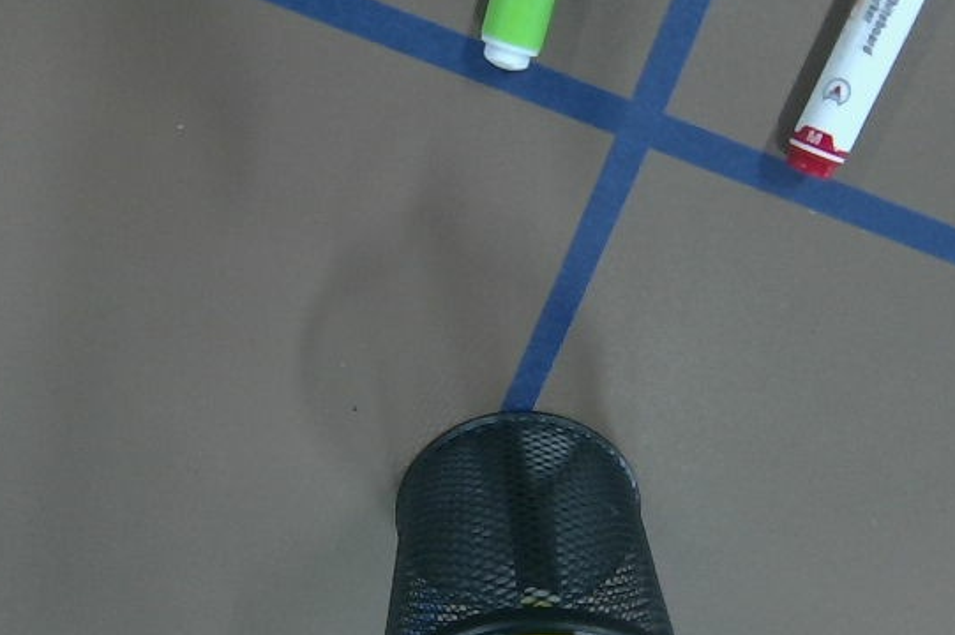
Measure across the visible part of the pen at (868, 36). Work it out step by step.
Physical size: about 1.5 cm
Opposite edges: (846, 25), (899, 51)
Size in pixels = sqrt((899 - 846)^2 + (51 - 25)^2) = 59 px
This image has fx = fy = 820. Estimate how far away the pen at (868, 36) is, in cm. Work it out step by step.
Distance from the camera = focal length * physical size / size in pixels = 820 * 1.5 / 59 = 20.8 cm
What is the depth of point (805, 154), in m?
0.221
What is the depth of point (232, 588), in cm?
28.8
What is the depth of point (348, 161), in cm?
22.8
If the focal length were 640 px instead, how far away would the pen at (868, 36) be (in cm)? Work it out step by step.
Distance from the camera = focal length * physical size / size in pixels = 640 * 1.5 / 59 = 16.3 cm
